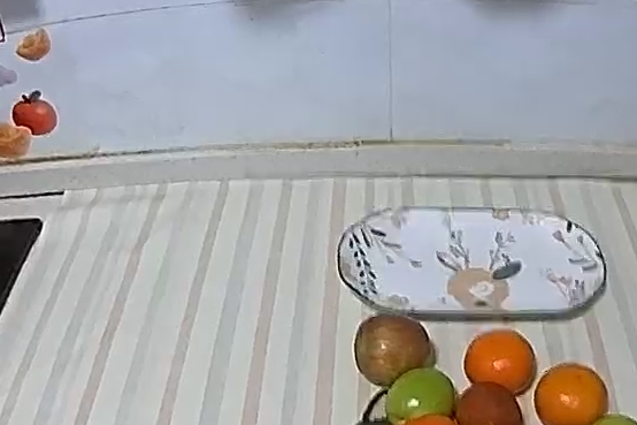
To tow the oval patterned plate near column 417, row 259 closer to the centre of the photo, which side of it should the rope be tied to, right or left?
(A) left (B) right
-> A
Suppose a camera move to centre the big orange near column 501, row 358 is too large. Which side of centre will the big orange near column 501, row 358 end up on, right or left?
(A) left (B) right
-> A
